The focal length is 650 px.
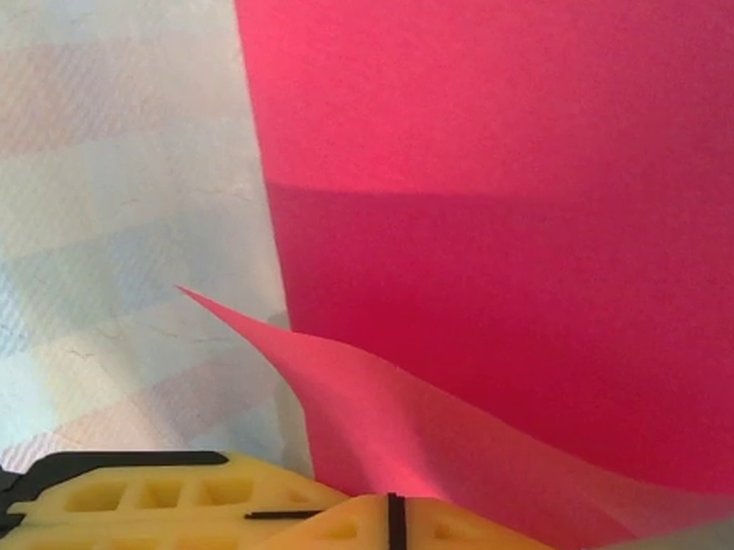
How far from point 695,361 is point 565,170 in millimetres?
24

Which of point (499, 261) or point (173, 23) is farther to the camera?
point (173, 23)

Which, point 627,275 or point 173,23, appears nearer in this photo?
point 627,275

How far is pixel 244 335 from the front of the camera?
137mm

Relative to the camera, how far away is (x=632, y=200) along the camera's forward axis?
0.065m

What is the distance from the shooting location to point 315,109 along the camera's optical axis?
0.098m

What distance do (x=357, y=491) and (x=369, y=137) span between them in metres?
0.069

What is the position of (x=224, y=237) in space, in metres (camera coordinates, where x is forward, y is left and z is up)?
(0.131, 0.028, 0.007)

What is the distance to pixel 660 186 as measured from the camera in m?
0.063

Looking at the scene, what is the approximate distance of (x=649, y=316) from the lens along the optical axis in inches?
2.68

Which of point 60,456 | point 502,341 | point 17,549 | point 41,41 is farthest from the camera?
point 41,41

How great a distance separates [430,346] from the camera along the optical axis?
0.095 meters

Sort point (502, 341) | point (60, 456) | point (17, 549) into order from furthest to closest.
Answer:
point (60, 456) → point (17, 549) → point (502, 341)

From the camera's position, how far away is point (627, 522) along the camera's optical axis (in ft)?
0.258

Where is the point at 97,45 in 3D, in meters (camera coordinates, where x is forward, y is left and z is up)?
(0.145, 0.059, 0.051)

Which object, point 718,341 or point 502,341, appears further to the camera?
point 502,341

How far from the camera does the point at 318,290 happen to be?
11.2cm

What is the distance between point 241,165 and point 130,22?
0.041 m

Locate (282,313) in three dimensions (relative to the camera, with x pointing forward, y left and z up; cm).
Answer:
(12.3, 1.6, -0.7)

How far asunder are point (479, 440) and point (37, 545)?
76 millimetres

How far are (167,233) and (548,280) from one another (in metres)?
0.100

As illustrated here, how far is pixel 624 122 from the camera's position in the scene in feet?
0.209
